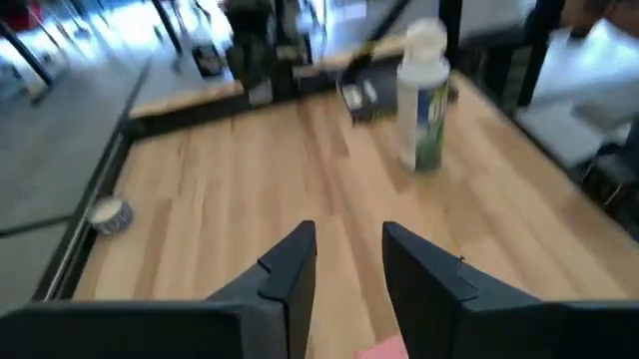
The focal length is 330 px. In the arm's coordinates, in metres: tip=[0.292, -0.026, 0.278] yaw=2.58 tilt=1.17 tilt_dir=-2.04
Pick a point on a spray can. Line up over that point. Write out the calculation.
Spray can: pixel (424, 68)
Where the gripper would land: below the image
Gap right in the image ~ 0.094 m
Gap up in the image ~ 0.309 m
Image right, in the arm's axes = (cos(yaw), sin(yaw)) = (cos(2.58), sin(2.58)) = (-0.846, 0.533)
Image up, in the arm's axes = (-sin(yaw), cos(yaw)) = (-0.533, -0.846)
Move = gap right * image right + gap up * image up = 0.094 * (-0.846, 0.533) + 0.309 * (-0.533, -0.846) = (-0.244, -0.211) m
Target = tip + move = (0.292, -0.026) + (-0.244, -0.211) = (0.048, -0.237) m
Length of the move = sqrt((-0.244)**2 + (-0.211)**2) = 0.323 m
Lined up already (within 0.02 m)? 0.323 >= 0.02, so no
